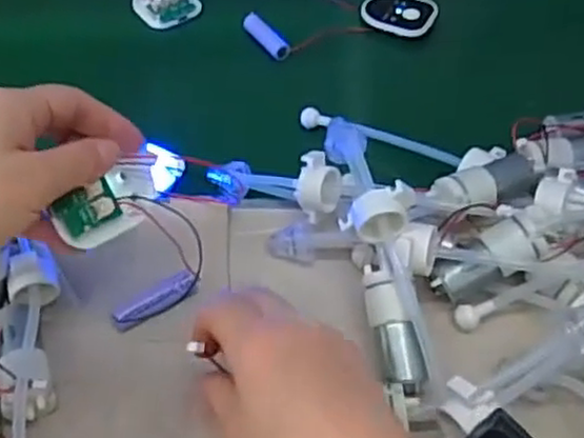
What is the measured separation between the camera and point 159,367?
0.406 m

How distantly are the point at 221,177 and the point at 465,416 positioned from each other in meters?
0.217

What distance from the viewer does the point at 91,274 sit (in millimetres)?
431

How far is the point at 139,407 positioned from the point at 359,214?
153mm

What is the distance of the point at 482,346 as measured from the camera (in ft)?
1.373

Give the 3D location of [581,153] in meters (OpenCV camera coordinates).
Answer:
(0.186, -0.043, 0.495)

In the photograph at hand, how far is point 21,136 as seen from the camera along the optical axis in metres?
0.301

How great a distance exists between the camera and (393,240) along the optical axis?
1.297 feet

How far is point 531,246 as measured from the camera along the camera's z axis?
0.408 meters

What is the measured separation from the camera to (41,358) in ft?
1.258

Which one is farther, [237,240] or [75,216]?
[237,240]

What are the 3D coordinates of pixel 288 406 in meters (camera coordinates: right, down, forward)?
(-0.001, 0.074, 0.301)

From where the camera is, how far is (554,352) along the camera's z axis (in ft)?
1.214

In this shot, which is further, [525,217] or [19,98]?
[525,217]

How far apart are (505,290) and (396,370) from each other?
8.2 cm

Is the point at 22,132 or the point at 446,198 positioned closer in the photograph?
the point at 22,132

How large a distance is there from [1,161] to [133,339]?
0.165 meters

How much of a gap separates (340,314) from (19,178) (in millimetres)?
214

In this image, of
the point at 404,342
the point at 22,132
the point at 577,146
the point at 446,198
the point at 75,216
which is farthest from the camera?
the point at 577,146

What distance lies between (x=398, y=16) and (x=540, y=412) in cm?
34.3

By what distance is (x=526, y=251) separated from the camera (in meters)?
0.409

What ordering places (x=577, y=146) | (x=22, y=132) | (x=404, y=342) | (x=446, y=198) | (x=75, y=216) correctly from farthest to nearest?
(x=577, y=146), (x=446, y=198), (x=404, y=342), (x=75, y=216), (x=22, y=132)

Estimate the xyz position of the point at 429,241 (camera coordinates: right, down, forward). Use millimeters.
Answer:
(72, 12, 402)
